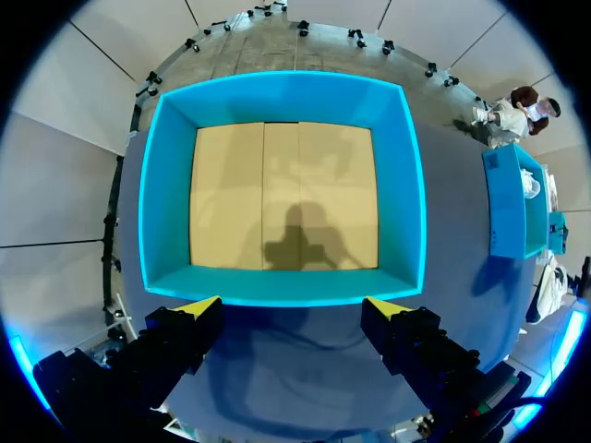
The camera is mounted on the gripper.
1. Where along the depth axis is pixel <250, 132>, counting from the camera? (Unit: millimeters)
around 338 mm
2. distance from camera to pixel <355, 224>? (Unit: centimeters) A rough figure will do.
around 34 cm
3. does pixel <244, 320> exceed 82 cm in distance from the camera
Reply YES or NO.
NO
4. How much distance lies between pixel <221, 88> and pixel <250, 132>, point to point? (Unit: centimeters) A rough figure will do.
around 12 cm
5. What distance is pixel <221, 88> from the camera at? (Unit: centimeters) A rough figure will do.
around 22 cm
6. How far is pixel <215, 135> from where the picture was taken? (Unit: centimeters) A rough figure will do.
around 34 cm
